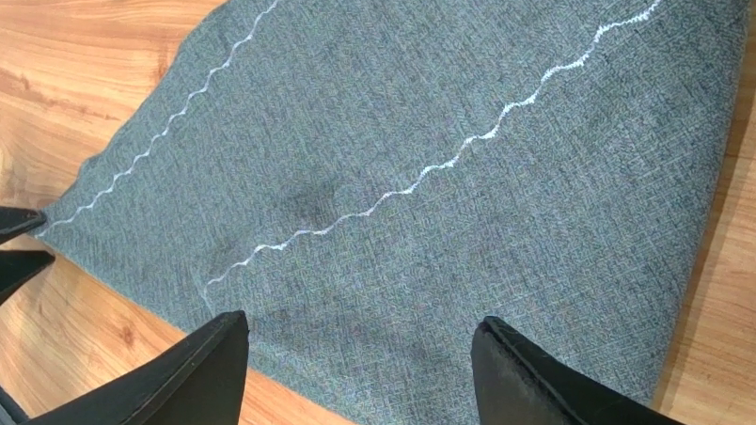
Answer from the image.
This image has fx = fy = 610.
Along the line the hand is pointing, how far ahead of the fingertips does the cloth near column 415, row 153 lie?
12.3 centimetres.

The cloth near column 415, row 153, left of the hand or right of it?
Right.

